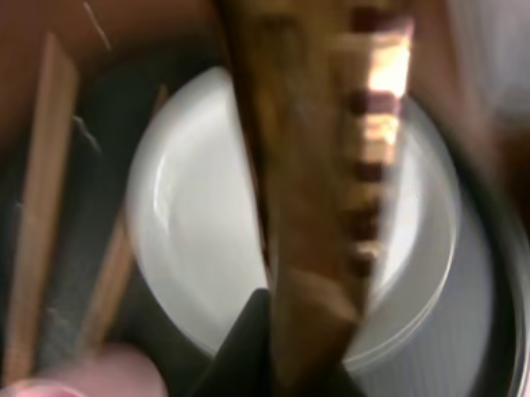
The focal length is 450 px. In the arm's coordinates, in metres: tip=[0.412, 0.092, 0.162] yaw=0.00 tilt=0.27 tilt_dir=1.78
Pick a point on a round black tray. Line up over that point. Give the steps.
Round black tray: at (464, 357)
Spot straight below the gripper: (294, 163)
Gap right in the image ≈ 0.106 m
Gap up in the image ≈ -0.120 m
Image right, in the arm's axes = (cos(yaw), sin(yaw)) = (cos(0.00), sin(0.00)) = (1.000, 0.000)
Image up, in the arm's axes = (-sin(yaw), cos(yaw)) = (0.000, 1.000)
Move = gap right · image right + gap up · image up = 0.106 · (1.000, 0.000) + (-0.120) · (0.000, 1.000) = (0.106, -0.120) m
Goal = tip + move = (0.412, 0.092) + (0.106, -0.120) = (0.518, -0.028) m
Length of the move = √(0.106² + (-0.120)²) = 0.160 m
Lined up already (within 0.02 m)? 0.160 ≥ 0.02, so no
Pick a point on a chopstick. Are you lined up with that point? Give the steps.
Chopstick: at (58, 74)
Spot straight below the gripper: (294, 163)
Gap right in the image ≈ -0.139 m
Gap up in the image ≈ 0.050 m
Image right, in the arm's axes = (cos(yaw), sin(yaw)) = (cos(0.00), sin(0.00)) = (1.000, 0.000)
Image up, in the arm's axes = (-sin(yaw), cos(yaw)) = (0.000, 1.000)
Move = gap right · image right + gap up · image up = -0.139 · (1.000, 0.000) + 0.050 · (0.000, 1.000) = (-0.139, 0.050) m
Goal = tip + move = (0.412, 0.092) + (-0.139, 0.050) = (0.273, 0.142) m
Length of the move = √((-0.139)² + 0.050²) = 0.148 m
Lined up (within 0.02 m)? 0.148 ≥ 0.02, so no
